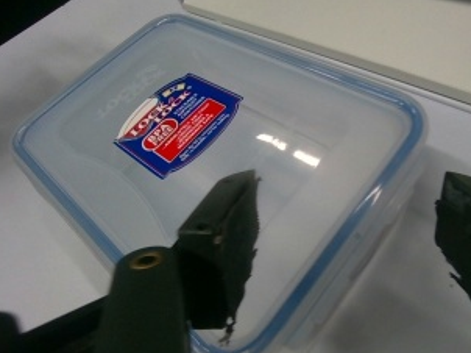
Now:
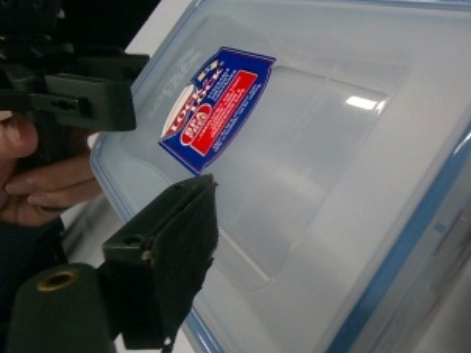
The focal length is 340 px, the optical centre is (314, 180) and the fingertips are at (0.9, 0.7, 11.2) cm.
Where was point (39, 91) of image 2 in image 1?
out of view
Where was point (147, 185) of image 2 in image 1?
[95, 178]
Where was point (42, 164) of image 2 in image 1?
out of view
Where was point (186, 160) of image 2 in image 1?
[149, 163]
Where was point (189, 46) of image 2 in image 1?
[150, 61]
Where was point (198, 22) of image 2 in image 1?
[160, 42]
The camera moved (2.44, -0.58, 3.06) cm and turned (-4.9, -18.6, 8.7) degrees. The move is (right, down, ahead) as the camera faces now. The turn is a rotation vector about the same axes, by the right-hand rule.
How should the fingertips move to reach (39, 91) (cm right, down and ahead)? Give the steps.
Match in image 1: out of view, so can't triangulate
Estimated depth ≈ 16.2 cm
Right of the camera = (x − centre x) × depth ÷ focal length = (39 − 314) × 16.2 ÷ 340 = -13.1 cm
Down from the camera = (y − centre y) × depth ÷ focal length = (91 − 180) × 16.2 ÷ 340 = -4.2 cm
Offset = (right, down, depth) − fingertips = (-13.1, -4.2, 16.2) − (0.9, 0.7, 11.2) = (-14.0, -4.9, 5.0) cm
Would closing now pinch that exact spot? no
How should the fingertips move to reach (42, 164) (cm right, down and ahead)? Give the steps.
Match in image 1: out of view, so can't triangulate
Estimated depth ≈ 20.1 cm
Right of the camera = (x − centre x) × depth ÷ focal length = (42 − 314) × 20.1 ÷ 340 = -16.1 cm
Down from the camera = (y − centre y) × depth ÷ focal length = (164 − 180) × 20.1 ÷ 340 = -0.9 cm
Offset = (right, down, depth) − fingertips = (-16.1, -0.9, 20.1) − (0.9, 0.7, 11.2) = (-17.0, -1.6, 8.9) cm
Would closing now pinch that exact spot? no
